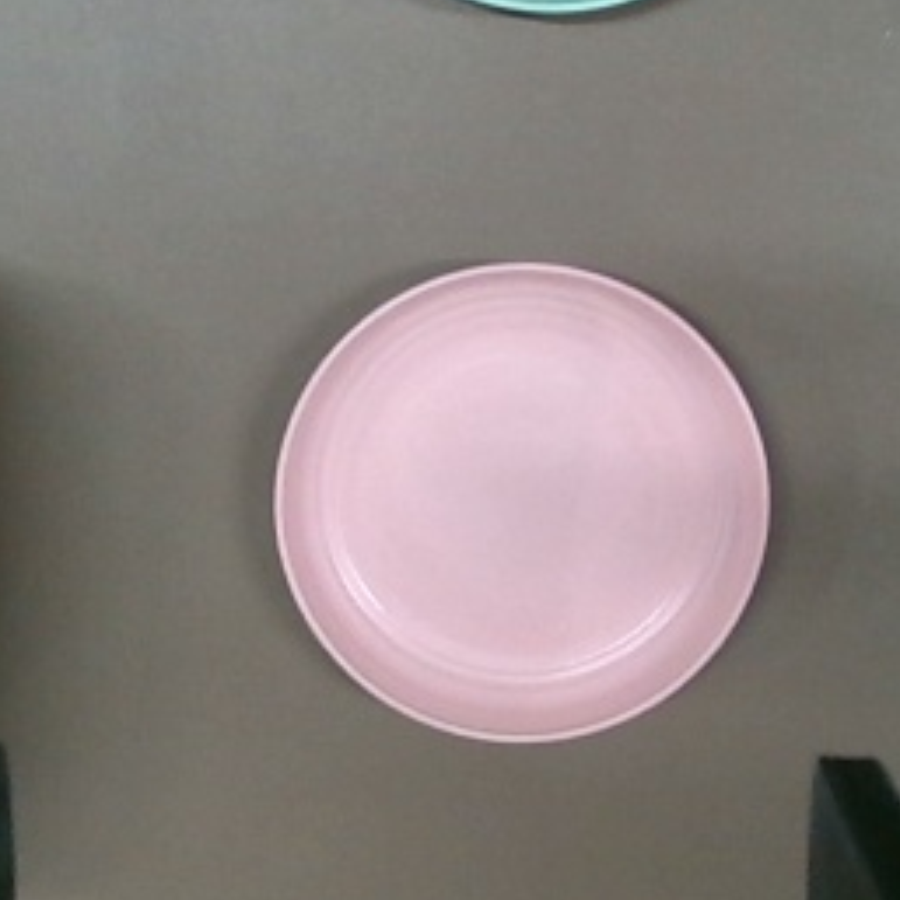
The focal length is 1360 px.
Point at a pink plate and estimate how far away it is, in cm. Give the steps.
Pixel: (523, 474)
Endpoints: (278, 504), (765, 504)
Apparent size = 765 - 278 = 487 px
Actual size ≈ 19.8 cm
Depth = focal length × actual size / apparent size = 1360 × 19.8 / 487 = 55.3 cm
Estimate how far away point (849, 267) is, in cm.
55.7
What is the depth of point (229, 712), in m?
0.581
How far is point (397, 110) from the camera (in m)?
0.548
